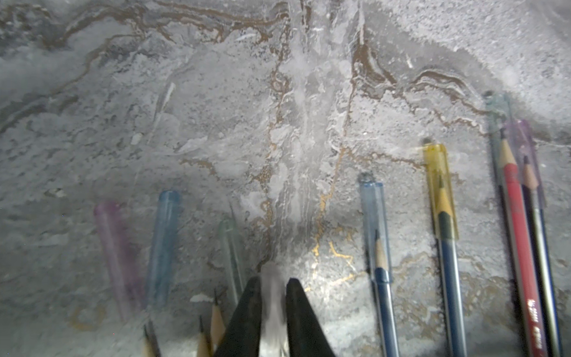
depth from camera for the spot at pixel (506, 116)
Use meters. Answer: 0.129
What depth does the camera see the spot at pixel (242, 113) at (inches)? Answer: 4.1
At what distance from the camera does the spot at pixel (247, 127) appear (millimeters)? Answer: 104
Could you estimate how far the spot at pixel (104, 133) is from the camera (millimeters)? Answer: 93
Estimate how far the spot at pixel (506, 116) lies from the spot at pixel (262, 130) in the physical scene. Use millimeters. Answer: 140
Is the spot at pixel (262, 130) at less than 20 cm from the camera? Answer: yes
